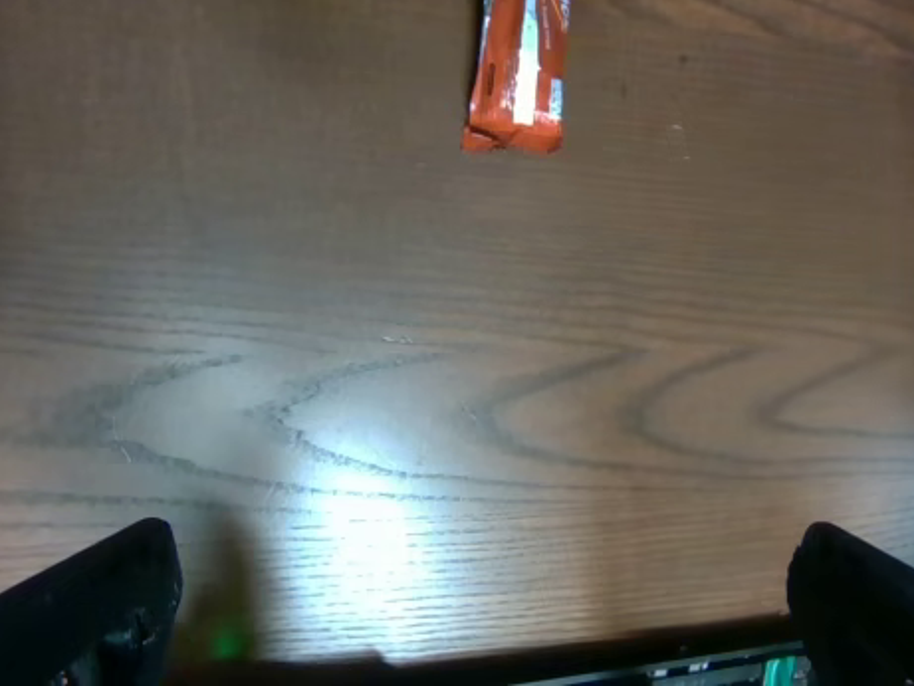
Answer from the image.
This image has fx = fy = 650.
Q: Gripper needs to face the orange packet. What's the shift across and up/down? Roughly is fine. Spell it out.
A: right by eighteen millimetres and up by thirty-nine millimetres
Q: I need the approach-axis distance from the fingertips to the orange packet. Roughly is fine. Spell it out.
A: two hundred fifty-five millimetres
